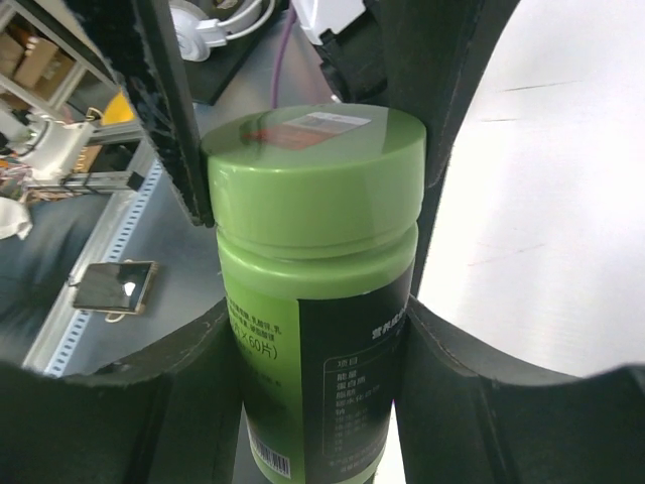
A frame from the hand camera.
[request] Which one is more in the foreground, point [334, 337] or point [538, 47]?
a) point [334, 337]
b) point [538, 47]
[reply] a
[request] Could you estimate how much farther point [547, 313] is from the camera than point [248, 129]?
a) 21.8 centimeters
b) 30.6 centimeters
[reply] a
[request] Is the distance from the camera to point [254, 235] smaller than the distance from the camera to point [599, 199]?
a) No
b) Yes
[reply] b
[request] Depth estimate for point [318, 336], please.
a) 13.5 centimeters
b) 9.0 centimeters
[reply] b
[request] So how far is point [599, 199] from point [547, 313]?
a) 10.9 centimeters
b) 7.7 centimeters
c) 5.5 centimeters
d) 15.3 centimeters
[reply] a
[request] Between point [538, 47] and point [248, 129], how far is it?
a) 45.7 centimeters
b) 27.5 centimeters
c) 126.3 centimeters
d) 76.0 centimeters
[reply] a
